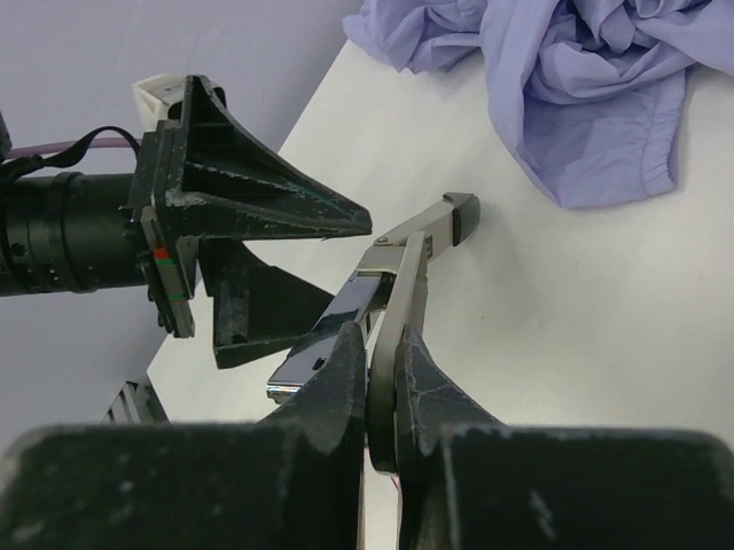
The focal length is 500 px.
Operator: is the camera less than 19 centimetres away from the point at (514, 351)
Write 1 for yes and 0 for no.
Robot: 0
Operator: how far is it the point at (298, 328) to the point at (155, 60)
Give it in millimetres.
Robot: 498 millimetres.
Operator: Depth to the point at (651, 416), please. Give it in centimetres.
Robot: 23.7 centimetres.
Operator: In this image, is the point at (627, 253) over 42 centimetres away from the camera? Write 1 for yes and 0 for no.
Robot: 0
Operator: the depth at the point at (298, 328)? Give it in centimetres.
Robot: 26.3 centimetres.
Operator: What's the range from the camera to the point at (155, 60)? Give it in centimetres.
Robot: 60.6 centimetres.
